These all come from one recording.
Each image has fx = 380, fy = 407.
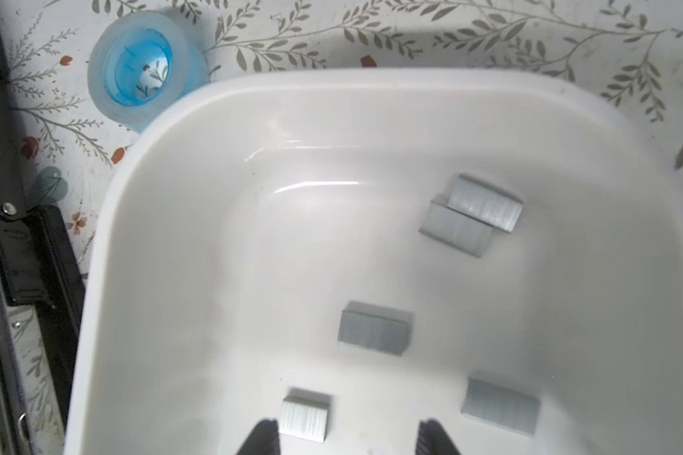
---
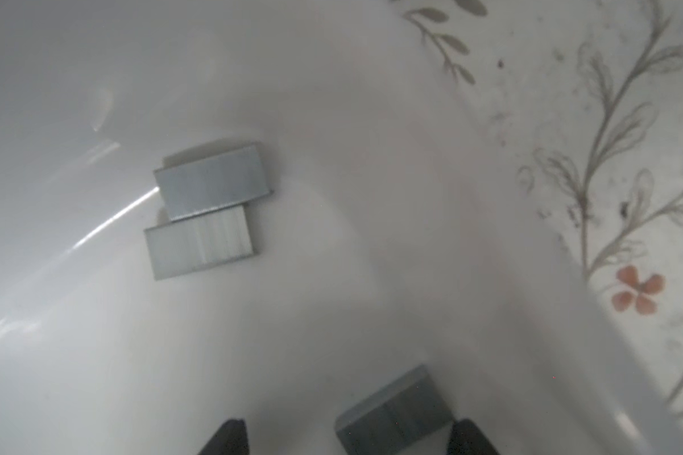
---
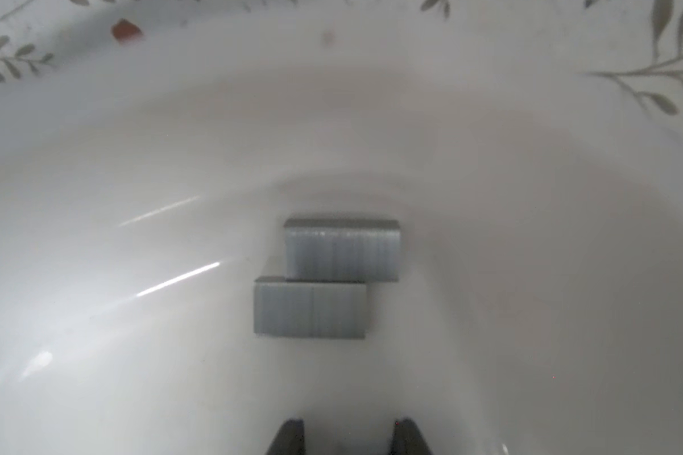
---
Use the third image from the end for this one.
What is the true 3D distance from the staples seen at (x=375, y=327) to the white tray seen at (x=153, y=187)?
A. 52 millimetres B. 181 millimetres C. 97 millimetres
C. 97 millimetres
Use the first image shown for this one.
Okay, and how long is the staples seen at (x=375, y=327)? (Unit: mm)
30 millimetres
